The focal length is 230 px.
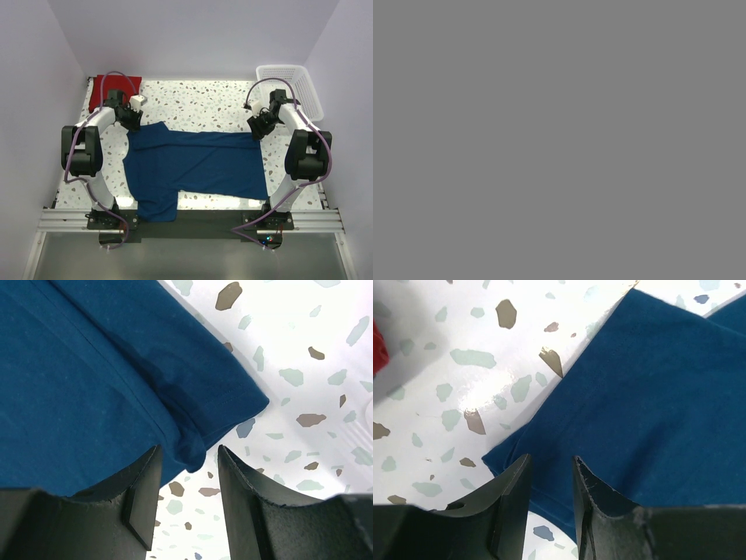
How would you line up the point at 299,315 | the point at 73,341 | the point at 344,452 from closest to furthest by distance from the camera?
the point at 299,315 → the point at 73,341 → the point at 344,452

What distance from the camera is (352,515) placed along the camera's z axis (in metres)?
0.032

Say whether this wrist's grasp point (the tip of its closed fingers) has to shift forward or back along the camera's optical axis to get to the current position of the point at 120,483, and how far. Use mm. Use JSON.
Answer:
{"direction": "back", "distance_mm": 64}

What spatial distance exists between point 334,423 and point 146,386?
0.157 meters

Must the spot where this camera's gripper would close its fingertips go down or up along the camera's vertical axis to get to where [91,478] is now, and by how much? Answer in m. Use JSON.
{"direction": "down", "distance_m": 0.042}

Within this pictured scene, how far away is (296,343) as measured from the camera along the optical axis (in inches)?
6.44

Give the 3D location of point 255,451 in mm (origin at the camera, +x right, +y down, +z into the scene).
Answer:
(59, 25, 210)

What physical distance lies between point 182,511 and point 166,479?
5.1 centimetres

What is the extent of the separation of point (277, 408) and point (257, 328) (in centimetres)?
6.5

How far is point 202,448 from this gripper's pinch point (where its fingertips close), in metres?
0.048

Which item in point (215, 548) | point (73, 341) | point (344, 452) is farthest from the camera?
point (215, 548)

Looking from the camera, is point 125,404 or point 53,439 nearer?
point 125,404

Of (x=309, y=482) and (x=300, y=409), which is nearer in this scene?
(x=300, y=409)

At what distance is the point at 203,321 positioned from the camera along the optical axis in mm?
164

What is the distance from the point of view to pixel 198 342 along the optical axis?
0.542ft

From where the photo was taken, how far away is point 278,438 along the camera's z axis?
0.660 feet

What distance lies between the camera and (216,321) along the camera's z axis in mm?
163

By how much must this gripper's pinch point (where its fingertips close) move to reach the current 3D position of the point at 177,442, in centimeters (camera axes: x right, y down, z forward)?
(-1.0, -0.2, 4.6)

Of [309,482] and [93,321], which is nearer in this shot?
[93,321]

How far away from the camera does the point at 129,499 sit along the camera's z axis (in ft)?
0.241

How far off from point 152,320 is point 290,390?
118 millimetres

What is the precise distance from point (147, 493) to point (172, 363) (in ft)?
0.348

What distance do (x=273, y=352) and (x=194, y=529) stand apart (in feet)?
0.697

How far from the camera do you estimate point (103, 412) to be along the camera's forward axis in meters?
0.206

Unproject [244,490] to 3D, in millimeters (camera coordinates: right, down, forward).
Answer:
(18, 23, 78)

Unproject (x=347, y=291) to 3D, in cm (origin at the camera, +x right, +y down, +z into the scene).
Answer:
(10.0, -8.5, 14.6)

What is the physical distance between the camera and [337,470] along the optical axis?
21.0cm
